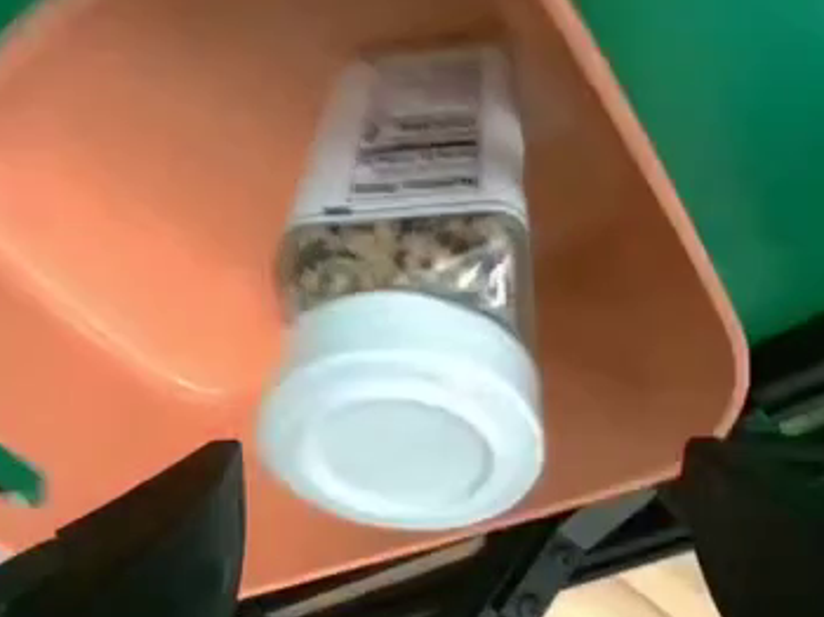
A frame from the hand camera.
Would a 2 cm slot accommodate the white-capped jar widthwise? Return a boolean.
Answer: False
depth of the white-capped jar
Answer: 11.1 cm.
